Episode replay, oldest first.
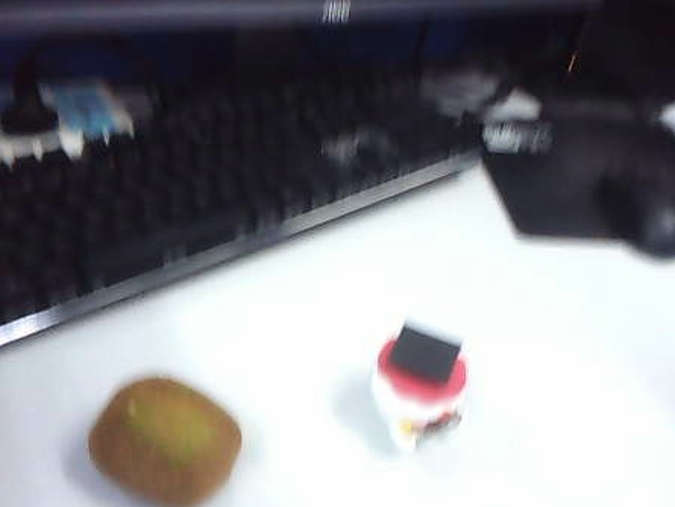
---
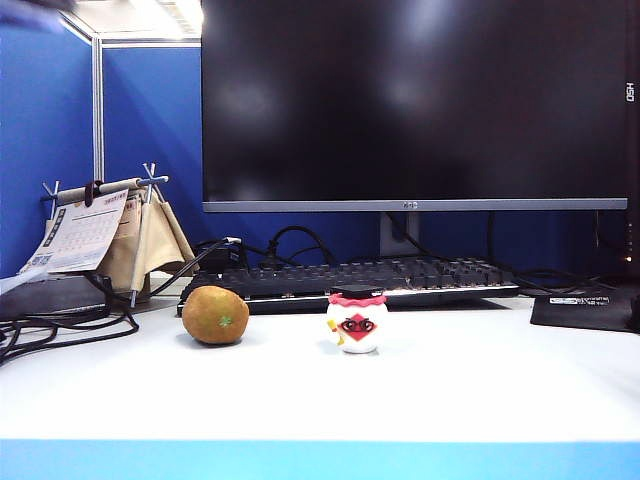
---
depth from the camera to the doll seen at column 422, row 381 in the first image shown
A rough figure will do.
37 centimetres

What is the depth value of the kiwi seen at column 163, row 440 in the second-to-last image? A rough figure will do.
32 centimetres

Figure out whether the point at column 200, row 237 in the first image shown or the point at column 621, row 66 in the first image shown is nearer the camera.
the point at column 200, row 237 in the first image shown

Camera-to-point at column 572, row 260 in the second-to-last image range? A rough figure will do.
56 centimetres

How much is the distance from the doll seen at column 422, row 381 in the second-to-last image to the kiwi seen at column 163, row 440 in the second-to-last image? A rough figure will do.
13 centimetres

